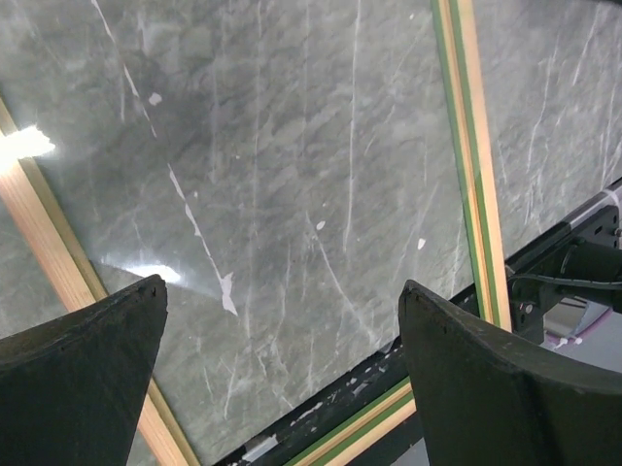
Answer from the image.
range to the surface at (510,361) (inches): 3.1
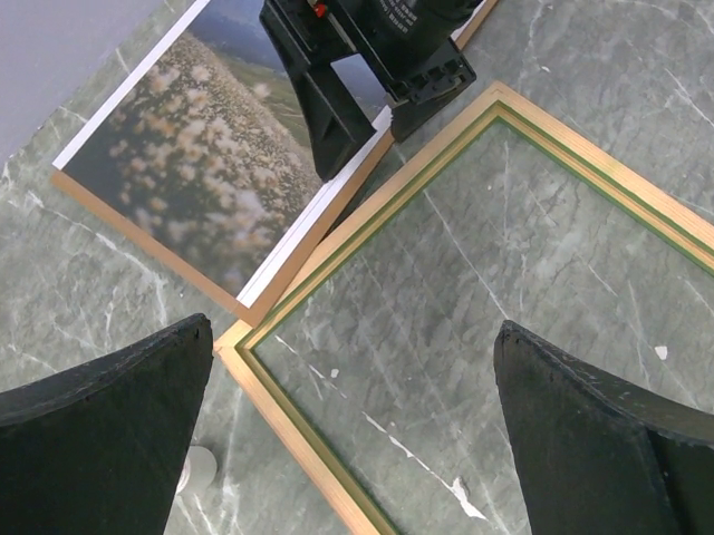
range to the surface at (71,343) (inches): 17.7
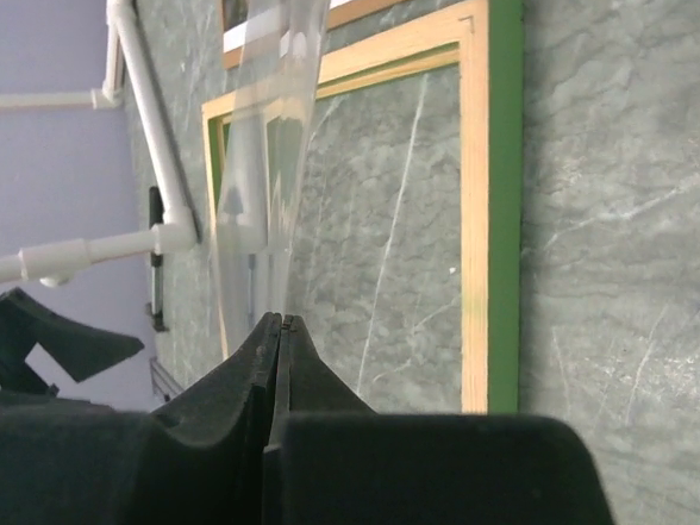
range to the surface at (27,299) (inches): 16.4
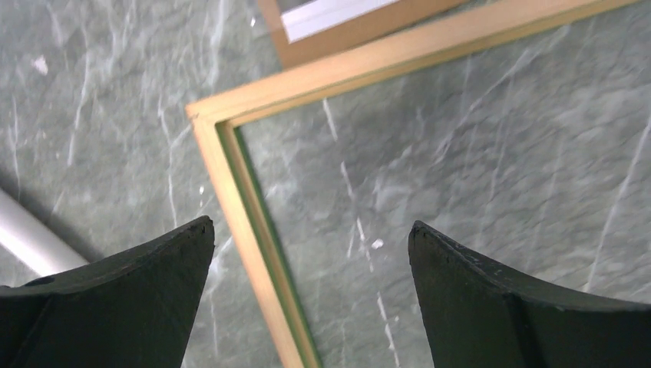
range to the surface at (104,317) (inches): 3.0
